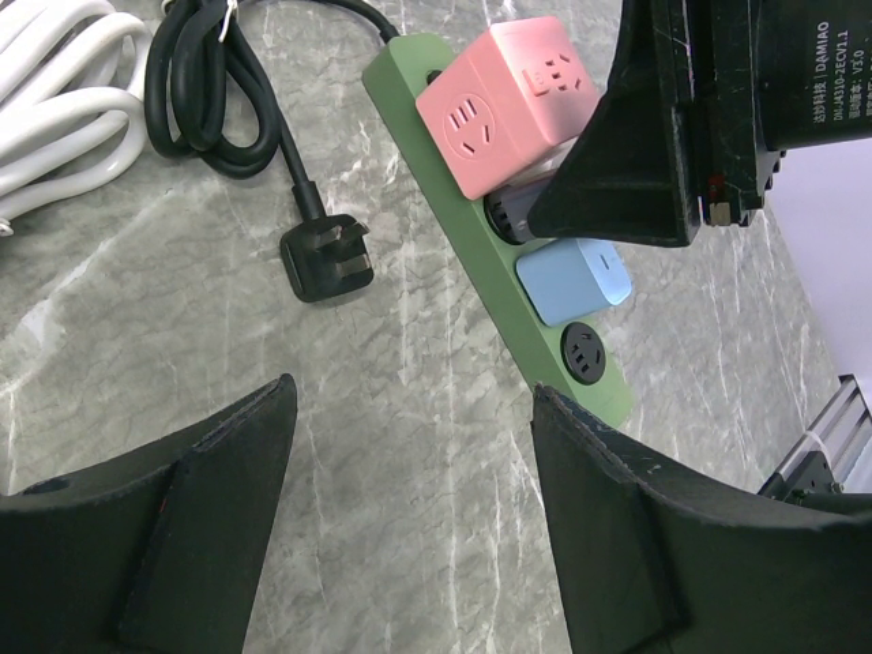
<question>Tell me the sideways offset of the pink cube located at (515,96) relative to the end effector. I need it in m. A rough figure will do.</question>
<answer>right: 0.04 m</answer>
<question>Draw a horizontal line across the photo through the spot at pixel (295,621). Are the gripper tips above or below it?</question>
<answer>above</answer>
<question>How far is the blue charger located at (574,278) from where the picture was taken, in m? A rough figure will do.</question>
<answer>0.26 m</answer>
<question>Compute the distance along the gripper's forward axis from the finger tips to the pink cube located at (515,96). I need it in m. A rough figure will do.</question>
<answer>0.15 m</answer>
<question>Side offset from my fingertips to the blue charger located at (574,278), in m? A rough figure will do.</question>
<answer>right: 0.07 m</answer>
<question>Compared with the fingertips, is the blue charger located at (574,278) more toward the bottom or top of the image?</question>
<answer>top</answer>
